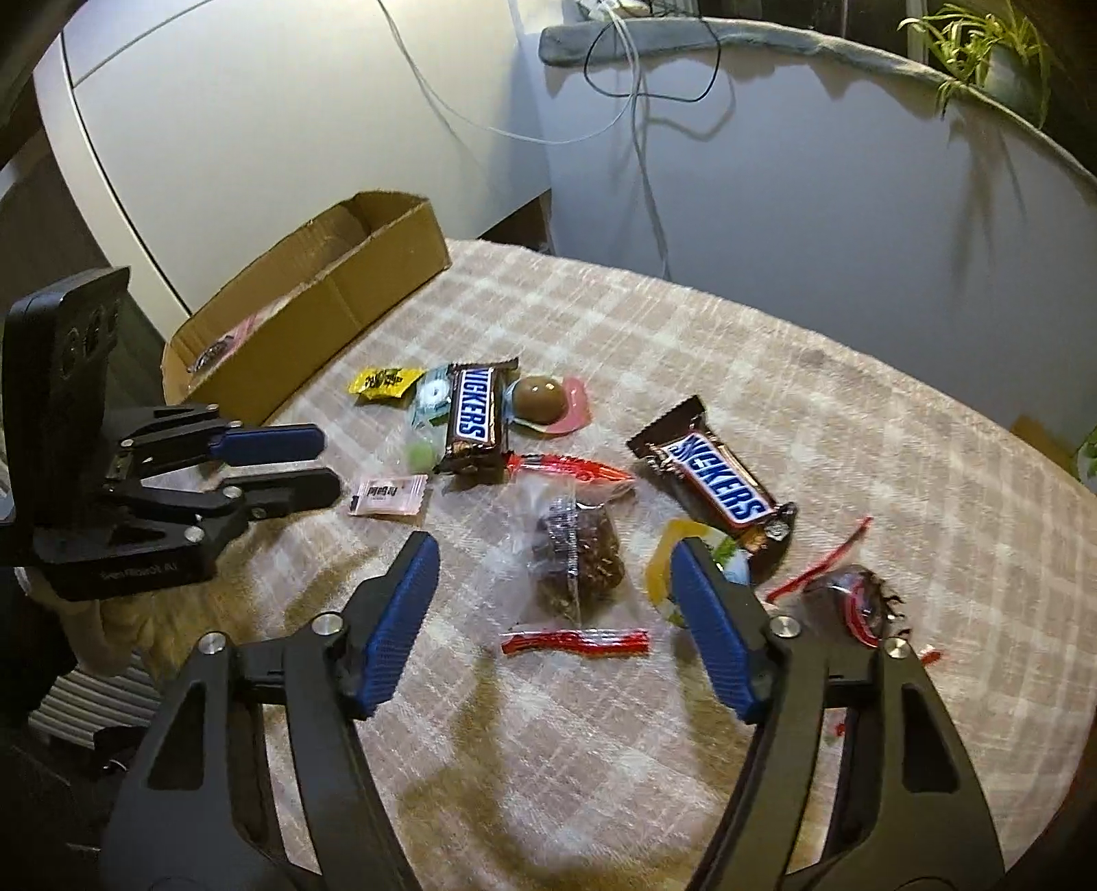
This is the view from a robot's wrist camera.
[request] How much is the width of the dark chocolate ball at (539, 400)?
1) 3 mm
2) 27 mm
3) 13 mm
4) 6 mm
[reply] 2
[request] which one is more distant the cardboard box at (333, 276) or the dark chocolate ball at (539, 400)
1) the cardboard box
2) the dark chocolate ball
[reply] 1
